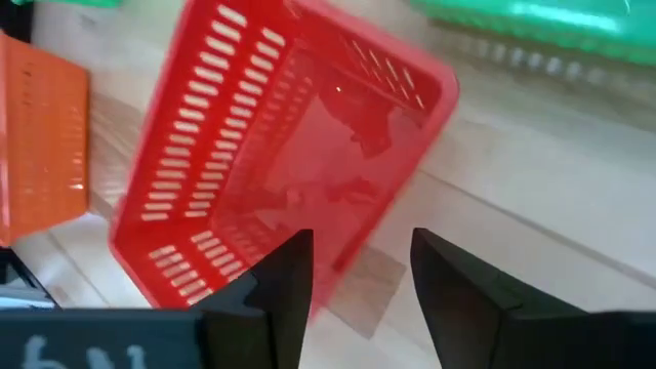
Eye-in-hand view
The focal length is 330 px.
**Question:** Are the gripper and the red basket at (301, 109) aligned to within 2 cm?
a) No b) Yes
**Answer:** a

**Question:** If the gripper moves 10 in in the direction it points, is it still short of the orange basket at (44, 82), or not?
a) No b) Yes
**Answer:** a

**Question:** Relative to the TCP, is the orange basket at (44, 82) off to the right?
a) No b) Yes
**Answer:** a

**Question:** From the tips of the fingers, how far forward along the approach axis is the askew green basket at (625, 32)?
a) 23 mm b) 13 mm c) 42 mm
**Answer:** a

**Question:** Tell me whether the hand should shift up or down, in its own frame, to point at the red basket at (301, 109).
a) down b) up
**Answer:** b

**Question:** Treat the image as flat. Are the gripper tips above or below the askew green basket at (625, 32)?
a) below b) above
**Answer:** a

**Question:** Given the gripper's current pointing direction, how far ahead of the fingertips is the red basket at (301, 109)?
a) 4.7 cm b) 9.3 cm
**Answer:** b

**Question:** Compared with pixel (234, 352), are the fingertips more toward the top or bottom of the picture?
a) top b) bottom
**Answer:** a

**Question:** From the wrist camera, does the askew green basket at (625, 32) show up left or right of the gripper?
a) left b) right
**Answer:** b

